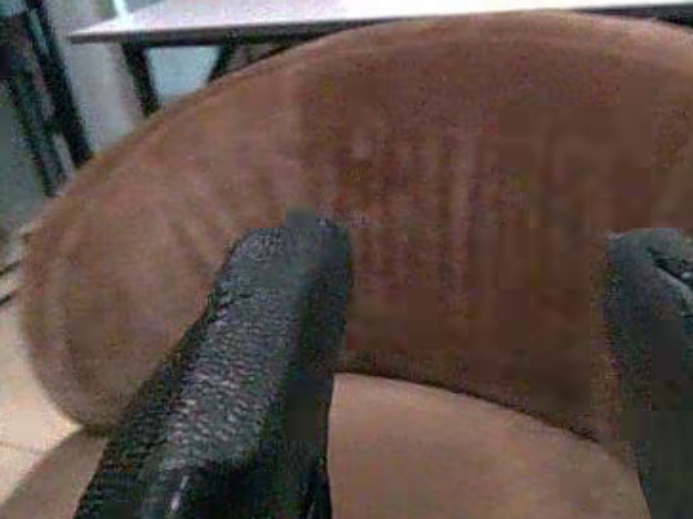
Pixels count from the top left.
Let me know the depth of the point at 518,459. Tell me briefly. Maybe 68.4 cm.
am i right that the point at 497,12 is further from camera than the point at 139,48 no
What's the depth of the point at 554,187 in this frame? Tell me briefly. It's 66.2 cm away.
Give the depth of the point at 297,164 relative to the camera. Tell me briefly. I'd say 80.2 cm.
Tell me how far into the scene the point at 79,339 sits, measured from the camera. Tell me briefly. Roughly 77.5 cm from the viewpoint.
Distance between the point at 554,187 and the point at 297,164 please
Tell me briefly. I'd say 27.2 cm.
